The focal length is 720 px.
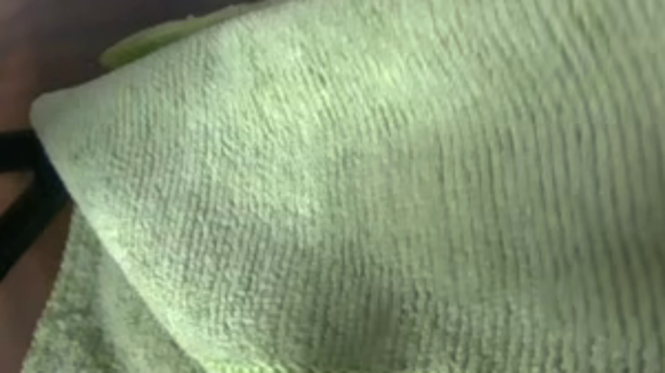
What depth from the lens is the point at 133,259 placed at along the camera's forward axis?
14.8 centimetres

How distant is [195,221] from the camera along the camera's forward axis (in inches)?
5.54

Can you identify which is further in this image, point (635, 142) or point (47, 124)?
point (47, 124)

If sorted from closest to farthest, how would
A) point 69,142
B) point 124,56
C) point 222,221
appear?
1. point 222,221
2. point 69,142
3. point 124,56

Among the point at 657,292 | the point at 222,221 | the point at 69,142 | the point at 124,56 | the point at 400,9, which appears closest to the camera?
the point at 657,292

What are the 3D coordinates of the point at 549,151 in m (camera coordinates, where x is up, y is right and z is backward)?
(0.004, 0.028, -0.097)

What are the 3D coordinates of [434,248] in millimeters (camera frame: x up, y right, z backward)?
(-9, 15, -108)

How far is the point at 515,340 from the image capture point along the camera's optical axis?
3.87 inches

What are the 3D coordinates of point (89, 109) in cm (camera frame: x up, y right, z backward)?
(1.9, -5.9, -16.9)

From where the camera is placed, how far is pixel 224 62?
0.14 m

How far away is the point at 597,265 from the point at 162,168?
0.297ft

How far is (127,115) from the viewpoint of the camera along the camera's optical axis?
0.523 feet

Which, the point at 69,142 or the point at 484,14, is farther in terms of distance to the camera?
the point at 69,142

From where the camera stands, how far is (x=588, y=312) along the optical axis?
0.304ft

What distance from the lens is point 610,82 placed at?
0.301ft

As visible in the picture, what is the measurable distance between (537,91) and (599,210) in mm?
17

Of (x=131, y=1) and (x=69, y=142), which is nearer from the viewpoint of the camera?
(x=69, y=142)

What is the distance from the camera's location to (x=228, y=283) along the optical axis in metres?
0.13

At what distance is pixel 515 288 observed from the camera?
9.9 centimetres

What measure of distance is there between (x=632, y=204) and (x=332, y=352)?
51 millimetres

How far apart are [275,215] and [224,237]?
0.040ft

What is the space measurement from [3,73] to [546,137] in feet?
0.75

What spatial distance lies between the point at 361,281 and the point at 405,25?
4.0cm
